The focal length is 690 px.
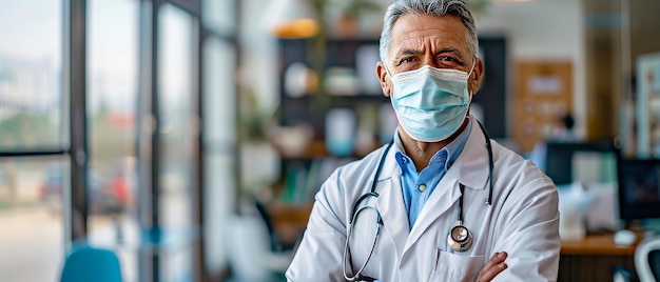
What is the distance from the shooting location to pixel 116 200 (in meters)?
3.99

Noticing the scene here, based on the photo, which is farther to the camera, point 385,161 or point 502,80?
point 502,80

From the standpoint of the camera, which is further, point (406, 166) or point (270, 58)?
point (270, 58)

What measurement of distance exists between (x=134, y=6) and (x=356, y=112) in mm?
3318

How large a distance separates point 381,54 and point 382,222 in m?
0.44

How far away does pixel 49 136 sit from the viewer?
307 centimetres

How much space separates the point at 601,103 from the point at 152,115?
6177 mm

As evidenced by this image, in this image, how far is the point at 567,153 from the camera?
388 cm

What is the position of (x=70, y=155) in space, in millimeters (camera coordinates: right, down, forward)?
(-1217, 67, 3213)

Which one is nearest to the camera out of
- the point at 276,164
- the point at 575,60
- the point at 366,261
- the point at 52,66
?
the point at 366,261

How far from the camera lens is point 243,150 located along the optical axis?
6.69 meters

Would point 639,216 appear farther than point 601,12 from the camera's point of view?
No

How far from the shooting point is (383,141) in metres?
6.62

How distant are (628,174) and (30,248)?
287 centimetres

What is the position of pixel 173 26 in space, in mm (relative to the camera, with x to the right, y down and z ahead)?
(-1151, -841, 5047)

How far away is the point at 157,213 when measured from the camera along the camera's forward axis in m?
4.64

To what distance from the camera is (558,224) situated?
64.5 inches

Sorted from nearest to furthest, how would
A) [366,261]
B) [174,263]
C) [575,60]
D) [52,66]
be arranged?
[366,261], [52,66], [174,263], [575,60]

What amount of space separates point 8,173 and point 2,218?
18 centimetres

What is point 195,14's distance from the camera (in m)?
5.43

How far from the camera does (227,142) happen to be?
656cm

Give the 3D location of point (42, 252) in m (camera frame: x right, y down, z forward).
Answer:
(-1.29, 0.50, 3.07)

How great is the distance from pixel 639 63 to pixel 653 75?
37cm
